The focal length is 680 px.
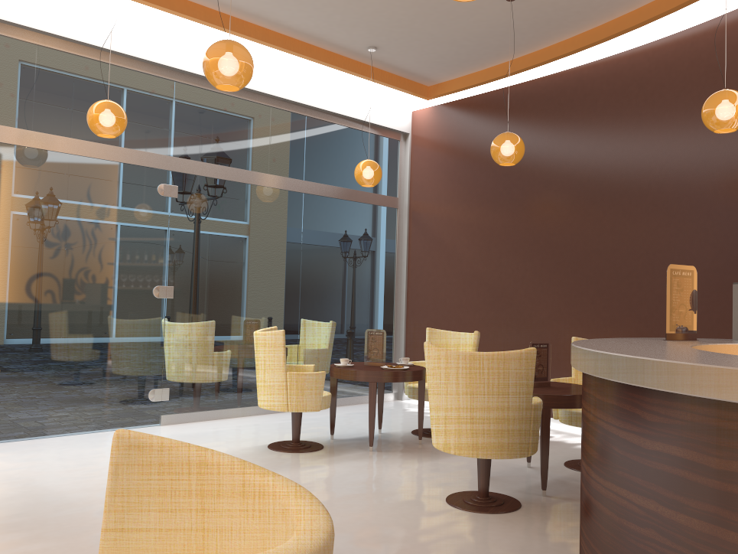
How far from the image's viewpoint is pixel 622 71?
6.64 metres

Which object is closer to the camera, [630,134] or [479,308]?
[630,134]

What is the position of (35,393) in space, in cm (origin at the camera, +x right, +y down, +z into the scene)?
(-286, 100, 586)

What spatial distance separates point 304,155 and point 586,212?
10.5 ft

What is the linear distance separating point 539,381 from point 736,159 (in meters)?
2.57

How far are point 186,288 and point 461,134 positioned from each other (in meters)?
3.81

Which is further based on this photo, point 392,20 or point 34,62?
point 392,20

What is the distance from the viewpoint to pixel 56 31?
5.91m

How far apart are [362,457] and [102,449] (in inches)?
83.3

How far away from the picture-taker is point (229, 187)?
23.5 ft

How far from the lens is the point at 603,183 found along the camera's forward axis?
6.77 m

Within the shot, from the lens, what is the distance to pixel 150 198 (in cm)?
657

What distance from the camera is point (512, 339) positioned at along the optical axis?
299 inches

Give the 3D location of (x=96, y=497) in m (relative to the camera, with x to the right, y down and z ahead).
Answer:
(-1.69, 1.37, 4.23)

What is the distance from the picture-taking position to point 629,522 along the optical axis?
7.85ft

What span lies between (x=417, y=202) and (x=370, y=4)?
10.0 ft

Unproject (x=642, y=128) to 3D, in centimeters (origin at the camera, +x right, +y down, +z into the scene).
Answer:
(261, -141, 642)

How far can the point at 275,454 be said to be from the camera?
5.55m

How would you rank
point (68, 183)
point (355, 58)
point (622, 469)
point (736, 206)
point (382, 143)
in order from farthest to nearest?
point (382, 143)
point (355, 58)
point (68, 183)
point (736, 206)
point (622, 469)

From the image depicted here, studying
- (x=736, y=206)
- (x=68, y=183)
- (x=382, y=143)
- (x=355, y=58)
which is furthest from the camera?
(x=382, y=143)

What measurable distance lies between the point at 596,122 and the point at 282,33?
334 cm

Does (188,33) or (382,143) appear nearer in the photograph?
(188,33)

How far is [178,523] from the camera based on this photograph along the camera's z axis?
1.14 meters
